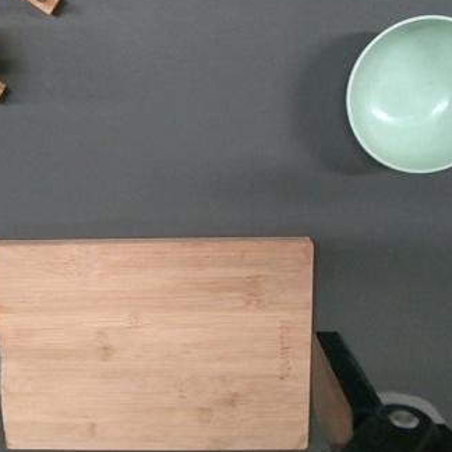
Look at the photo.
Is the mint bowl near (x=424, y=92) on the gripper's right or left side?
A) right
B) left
A) right
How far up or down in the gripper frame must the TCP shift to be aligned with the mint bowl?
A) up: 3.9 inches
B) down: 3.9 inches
A) up: 3.9 inches
